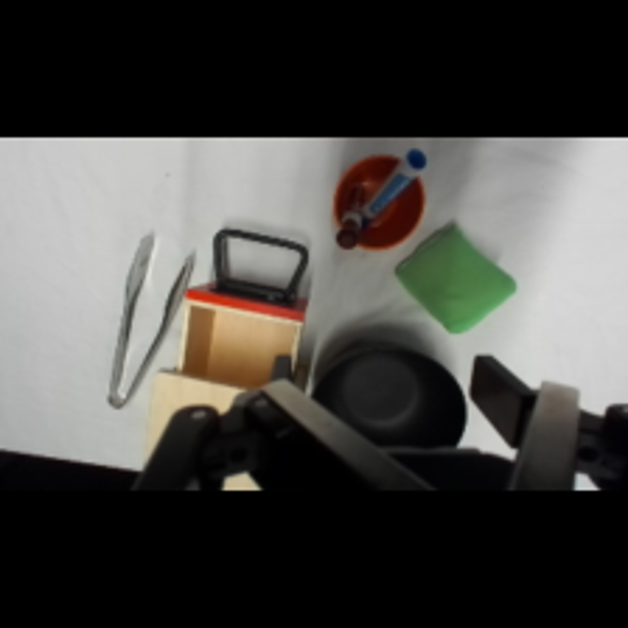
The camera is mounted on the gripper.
depth reading for the drawer near <245, 329> - 17 inches
depth to the white table near <71, 225> - 16 inches
the pale wooden box near <175, 396> z-depth - 15 inches
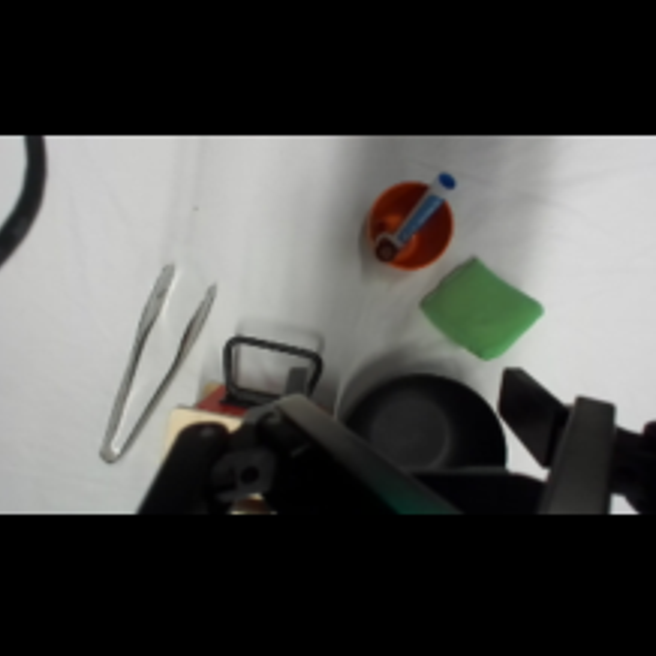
depth reading for the handle near <272, 365> - 17 inches
depth to the surface at <386, 380> - 16 inches
the surface at <561, 281> z-depth - 17 inches
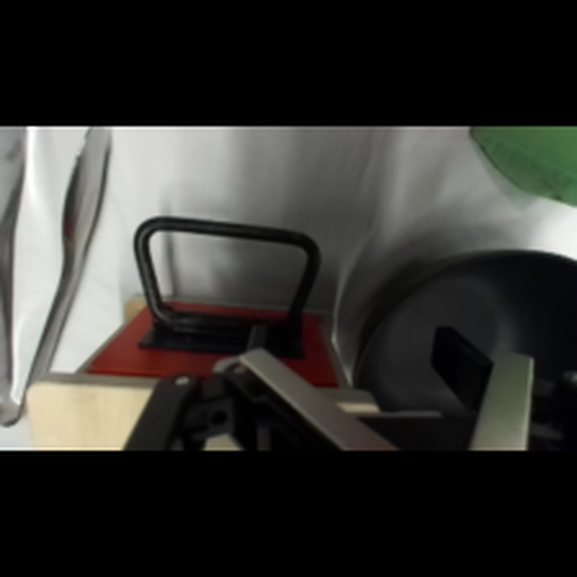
depth reading for the drawer near <194, 338> - 7 inches
depth to the surface at <264, 416> - 4 inches
the surface at <372, 377> z-depth - 10 inches
